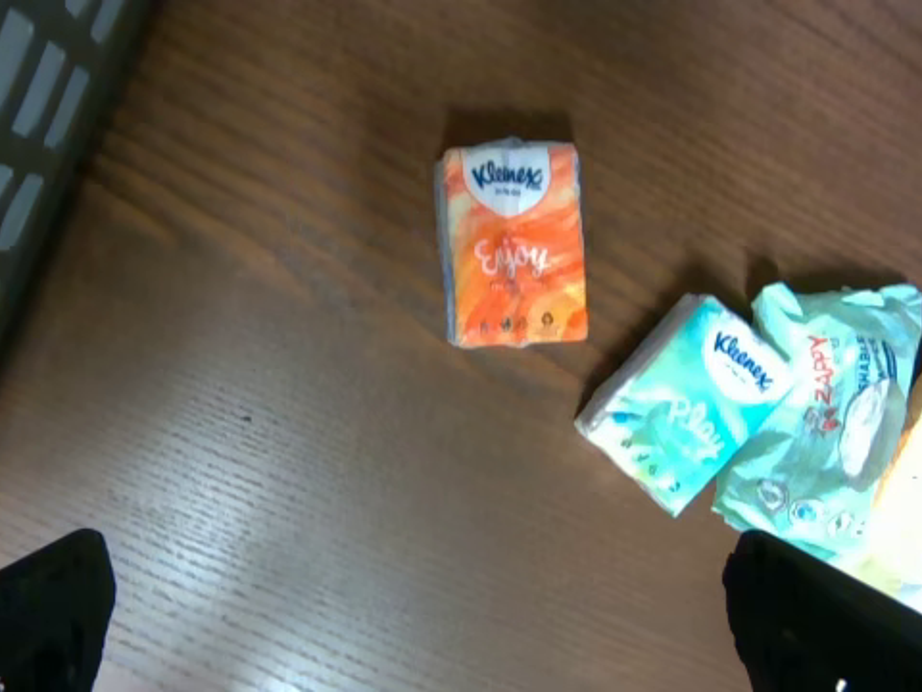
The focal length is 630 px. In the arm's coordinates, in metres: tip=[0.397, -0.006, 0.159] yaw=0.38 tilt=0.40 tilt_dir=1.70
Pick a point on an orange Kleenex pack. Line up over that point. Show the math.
Orange Kleenex pack: pixel (509, 181)
Spot straight below the gripper: (367, 401)
Error right in the picture ≈ 0.050 m
Error up in the picture ≈ 0.085 m
Picture right, in the arm's axes = (cos(yaw), sin(yaw)) = (cos(0.38), sin(0.38)) = (0.929, 0.371)
Picture up, in the arm's axes = (-sin(yaw), cos(yaw)) = (-0.371, 0.929)
Move = error right · picture right + error up · picture up = 0.050 · (0.929, 0.371) + 0.085 · (-0.371, 0.929) = (0.015, 0.098) m
Target = tip + move = (0.397, -0.006) + (0.015, 0.098) = (0.412, 0.092) m
Distance to move = √(0.015² + 0.098²) = 0.099 m
Lined up already (within 0.02 m)? 0.099 ≥ 0.02, so no
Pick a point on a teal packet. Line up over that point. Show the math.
Teal packet: pixel (702, 383)
Spot straight below the gripper: (367, 401)
Error right in the picture ≈ 0.126 m
Error up in the picture ≈ 0.012 m
Picture right, in the arm's axes = (cos(yaw), sin(yaw)) = (cos(0.38), sin(0.38)) = (0.929, 0.371)
Picture up, in the arm's axes = (-sin(yaw), cos(yaw)) = (-0.371, 0.929)
Move = error right · picture right + error up · picture up = 0.126 · (0.929, 0.371) + 0.012 · (-0.371, 0.929) = (0.113, 0.058) m
Target = tip + move = (0.397, -0.006) + (0.113, 0.058) = (0.510, 0.052) m
Distance to move = √(0.113² + 0.058²) = 0.127 m
Lined up already (within 0.02 m)? 0.127 ≥ 0.02, so no
